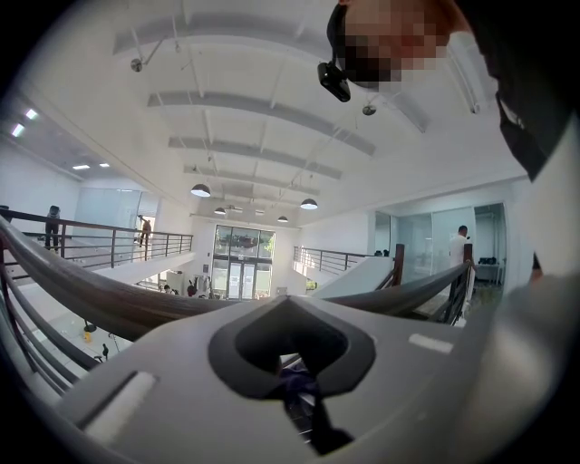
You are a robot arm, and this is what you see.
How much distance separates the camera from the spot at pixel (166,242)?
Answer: 3.75 m
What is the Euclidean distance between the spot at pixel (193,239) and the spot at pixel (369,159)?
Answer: 7.56 m
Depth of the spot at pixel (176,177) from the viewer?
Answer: 3.58 m
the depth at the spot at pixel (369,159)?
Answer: 2.96 m
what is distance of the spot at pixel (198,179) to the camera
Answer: 4.55 m
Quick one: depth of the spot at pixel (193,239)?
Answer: 5.85 m
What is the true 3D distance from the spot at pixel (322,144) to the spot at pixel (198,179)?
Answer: 4.59 m
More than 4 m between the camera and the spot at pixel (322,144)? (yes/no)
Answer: no
